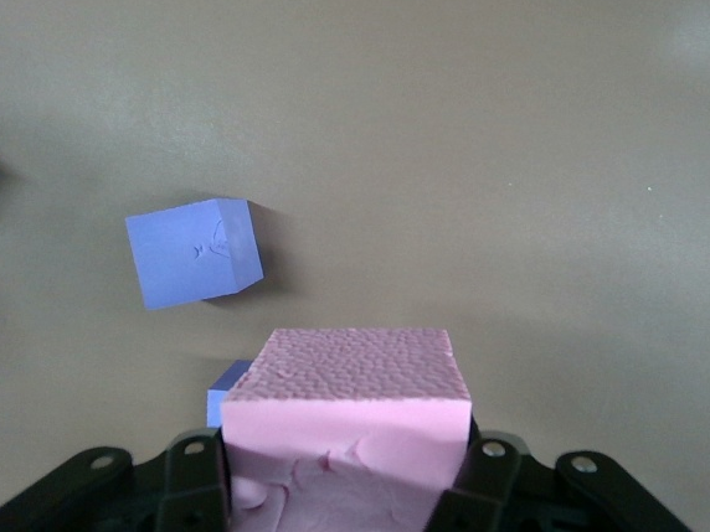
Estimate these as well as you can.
- To be horizontally centred in the wrist-camera photo, does the purple block at (x=196, y=249) need to move right or left?
- Right
- Does the purple block at (x=196, y=249) stay within the width that fits between gripper fingers opened to 98mm?
- Yes
- As the image shows it, is the purple block at (x=196, y=249) left or right of the pink block at (x=348, y=421)?
- Left
- Should the pink block at (x=348, y=421) go down or up in the frame in order to reach the purple block at (x=196, y=249)?
- Up
- What depth direction, closer to the camera or farther from it, takes the purple block at (x=196, y=249) to the pink block at (x=348, y=421)?
- Closer
